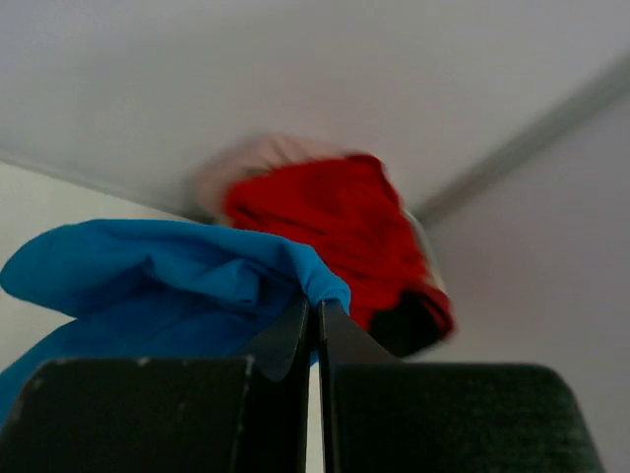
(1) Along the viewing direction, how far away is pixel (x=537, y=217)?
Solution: ~62.1cm
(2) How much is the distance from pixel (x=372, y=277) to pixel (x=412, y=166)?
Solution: ~29.3cm
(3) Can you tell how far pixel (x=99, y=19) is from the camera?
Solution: ~40.4cm
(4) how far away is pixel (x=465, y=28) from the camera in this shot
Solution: ~48.2cm
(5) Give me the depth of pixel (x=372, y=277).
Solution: ~45.8cm
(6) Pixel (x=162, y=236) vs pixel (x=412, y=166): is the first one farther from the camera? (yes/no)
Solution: no
